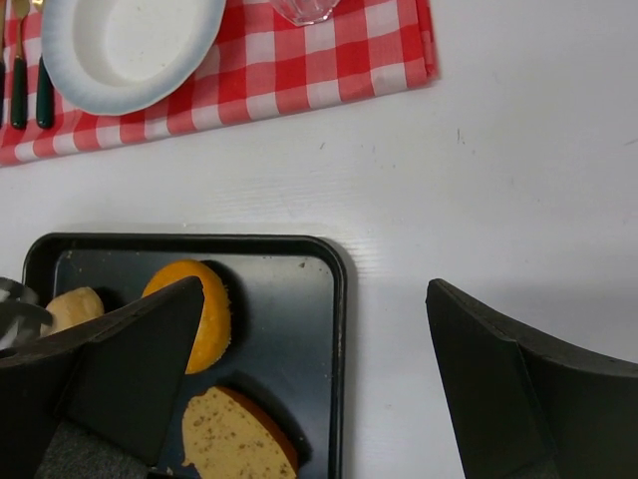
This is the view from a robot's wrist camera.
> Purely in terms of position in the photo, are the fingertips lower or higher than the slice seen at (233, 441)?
In the photo, the fingertips appear higher than the slice seen at (233, 441).
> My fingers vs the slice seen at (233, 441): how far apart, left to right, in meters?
0.073m to the left.
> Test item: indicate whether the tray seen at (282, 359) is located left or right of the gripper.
Left, no doubt.
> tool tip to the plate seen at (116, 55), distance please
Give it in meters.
Around 0.391m, I'd say.
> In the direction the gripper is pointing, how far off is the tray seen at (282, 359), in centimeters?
Roughly 5.6cm.
